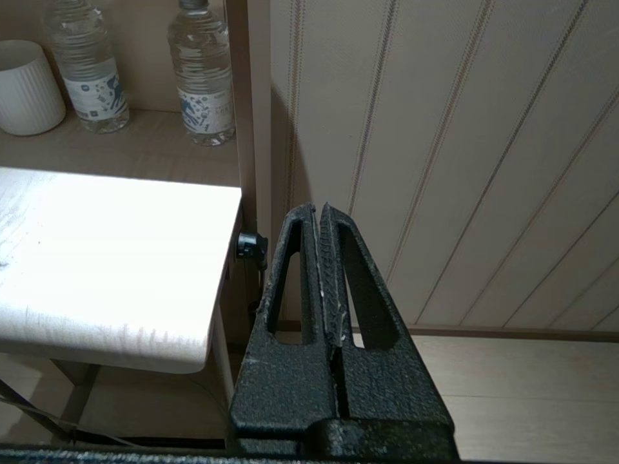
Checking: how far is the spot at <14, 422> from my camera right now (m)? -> 0.962 m.
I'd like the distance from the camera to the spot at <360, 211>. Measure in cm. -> 81.1 cm.
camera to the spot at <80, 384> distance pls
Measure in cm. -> 102.4 cm.
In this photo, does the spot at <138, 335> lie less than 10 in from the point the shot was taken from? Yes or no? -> No.
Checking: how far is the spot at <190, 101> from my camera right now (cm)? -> 49.8 cm.
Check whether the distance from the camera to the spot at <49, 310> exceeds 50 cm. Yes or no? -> No.
